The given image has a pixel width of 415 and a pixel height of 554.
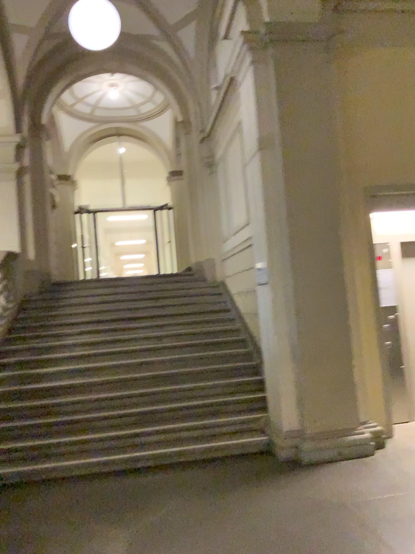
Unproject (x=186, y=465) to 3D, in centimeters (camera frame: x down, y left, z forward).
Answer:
(185, 22, 450)

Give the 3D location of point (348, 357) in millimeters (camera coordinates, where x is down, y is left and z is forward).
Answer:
(810, -1387, 4578)

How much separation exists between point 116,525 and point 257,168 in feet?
11.2

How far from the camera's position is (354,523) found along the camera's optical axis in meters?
3.12

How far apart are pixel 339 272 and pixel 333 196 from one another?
77 cm

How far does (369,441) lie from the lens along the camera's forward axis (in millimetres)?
4457

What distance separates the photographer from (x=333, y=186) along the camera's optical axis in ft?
15.4

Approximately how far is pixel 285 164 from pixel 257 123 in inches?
22.5

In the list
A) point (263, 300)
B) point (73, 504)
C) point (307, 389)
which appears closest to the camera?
point (73, 504)

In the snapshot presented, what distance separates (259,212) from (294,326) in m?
1.21

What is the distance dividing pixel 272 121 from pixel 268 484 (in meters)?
3.44

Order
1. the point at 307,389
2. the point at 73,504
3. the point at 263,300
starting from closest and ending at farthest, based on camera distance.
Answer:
1. the point at 73,504
2. the point at 307,389
3. the point at 263,300

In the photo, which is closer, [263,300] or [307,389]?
[307,389]

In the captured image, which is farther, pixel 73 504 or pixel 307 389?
pixel 307 389

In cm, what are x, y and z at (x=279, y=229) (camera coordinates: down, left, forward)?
(-46, -70, 460)

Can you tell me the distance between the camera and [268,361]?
4.78 m

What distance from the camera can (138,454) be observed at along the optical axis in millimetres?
4613

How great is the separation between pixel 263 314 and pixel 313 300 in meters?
0.55

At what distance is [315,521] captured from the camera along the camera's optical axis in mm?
3186

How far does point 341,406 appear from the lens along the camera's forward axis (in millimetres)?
4531

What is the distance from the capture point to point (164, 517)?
343 cm

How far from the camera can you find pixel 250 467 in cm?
432
